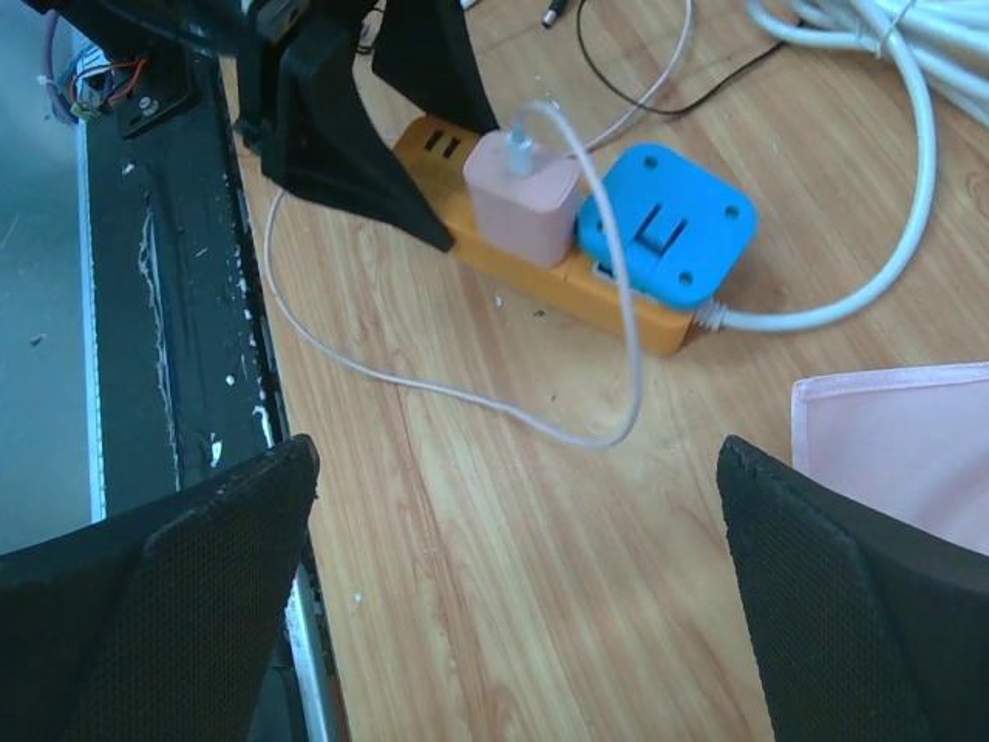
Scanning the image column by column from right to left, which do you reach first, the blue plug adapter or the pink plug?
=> the blue plug adapter
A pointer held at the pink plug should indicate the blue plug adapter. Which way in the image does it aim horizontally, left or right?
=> right
